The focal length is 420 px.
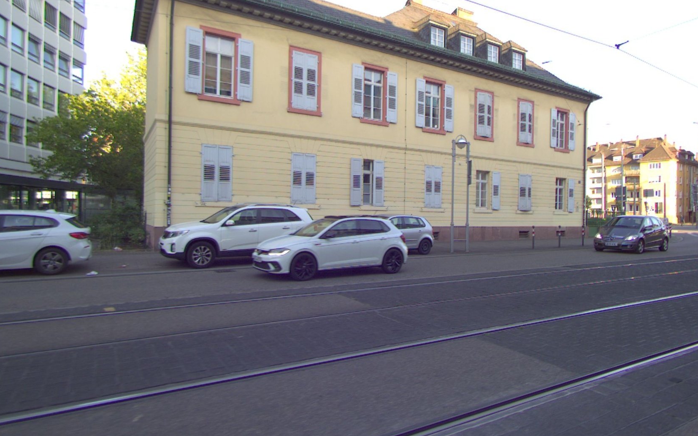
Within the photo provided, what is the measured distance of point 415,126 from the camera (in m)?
20.1

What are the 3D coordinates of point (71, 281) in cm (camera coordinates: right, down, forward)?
(-582, 127, 874)

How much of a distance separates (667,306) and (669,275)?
12.8 ft

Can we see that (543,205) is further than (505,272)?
Yes

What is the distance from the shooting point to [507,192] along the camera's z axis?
23687 mm

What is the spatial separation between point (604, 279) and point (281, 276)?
6.94 m

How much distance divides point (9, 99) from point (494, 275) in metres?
35.9

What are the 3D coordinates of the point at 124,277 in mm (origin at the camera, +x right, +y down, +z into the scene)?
(-4999, 1272, 9288)

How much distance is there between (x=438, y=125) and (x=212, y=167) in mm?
11500

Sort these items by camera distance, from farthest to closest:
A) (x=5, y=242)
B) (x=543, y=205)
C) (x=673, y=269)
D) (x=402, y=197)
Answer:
(x=543, y=205), (x=402, y=197), (x=673, y=269), (x=5, y=242)

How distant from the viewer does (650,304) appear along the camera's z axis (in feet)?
21.3

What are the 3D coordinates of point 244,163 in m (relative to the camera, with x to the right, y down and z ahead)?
(-4.04, -2.01, 15.99)

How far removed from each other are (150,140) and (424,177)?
12.3 metres

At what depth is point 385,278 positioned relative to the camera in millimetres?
9004

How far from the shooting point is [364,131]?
61.3 ft

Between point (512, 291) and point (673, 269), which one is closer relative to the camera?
point (512, 291)

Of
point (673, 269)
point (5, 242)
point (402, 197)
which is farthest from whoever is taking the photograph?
point (402, 197)

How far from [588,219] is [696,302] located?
23.9m

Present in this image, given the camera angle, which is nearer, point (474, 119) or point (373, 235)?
point (373, 235)

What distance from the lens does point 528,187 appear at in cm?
2452

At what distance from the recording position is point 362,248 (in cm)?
1035

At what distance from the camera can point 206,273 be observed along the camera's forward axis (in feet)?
32.6

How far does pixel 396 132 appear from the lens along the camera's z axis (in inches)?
772
